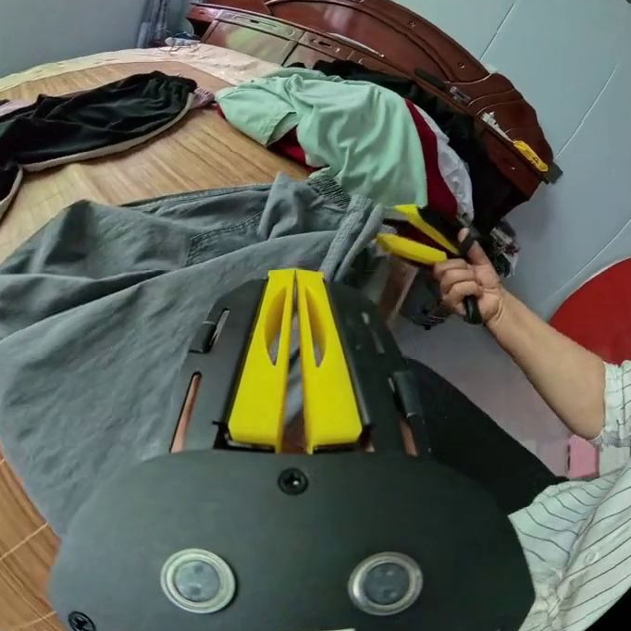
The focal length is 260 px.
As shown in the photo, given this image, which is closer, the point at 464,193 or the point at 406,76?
the point at 464,193

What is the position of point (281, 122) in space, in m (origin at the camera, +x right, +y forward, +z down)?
(-0.072, 0.503, -0.448)

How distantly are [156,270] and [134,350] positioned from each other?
0.096 m

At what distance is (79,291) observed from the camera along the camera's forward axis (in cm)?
21.2

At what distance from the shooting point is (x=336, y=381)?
7.9 cm

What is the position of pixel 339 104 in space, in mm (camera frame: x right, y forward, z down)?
(63, 453, -456)

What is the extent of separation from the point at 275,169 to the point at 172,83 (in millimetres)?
451

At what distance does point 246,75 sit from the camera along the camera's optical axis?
916 mm

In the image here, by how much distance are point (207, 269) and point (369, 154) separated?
0.421 meters

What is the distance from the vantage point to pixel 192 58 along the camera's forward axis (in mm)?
875

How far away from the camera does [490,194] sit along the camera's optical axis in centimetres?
74.7

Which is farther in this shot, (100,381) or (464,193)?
(464,193)

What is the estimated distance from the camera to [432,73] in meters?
0.849

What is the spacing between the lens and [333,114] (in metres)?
0.439

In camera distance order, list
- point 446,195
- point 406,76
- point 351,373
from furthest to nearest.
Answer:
point 406,76 > point 446,195 > point 351,373

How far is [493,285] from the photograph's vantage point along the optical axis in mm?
299

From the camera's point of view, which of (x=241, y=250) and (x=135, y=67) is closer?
(x=241, y=250)

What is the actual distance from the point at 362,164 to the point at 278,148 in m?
0.236

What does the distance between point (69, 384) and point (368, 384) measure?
26.9 cm

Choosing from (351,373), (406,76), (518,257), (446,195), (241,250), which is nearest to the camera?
(351,373)

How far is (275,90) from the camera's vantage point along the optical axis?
19.92 inches

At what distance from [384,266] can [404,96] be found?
0.665 m

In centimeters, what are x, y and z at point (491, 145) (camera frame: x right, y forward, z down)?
(82.4, 87.0, -72.0)
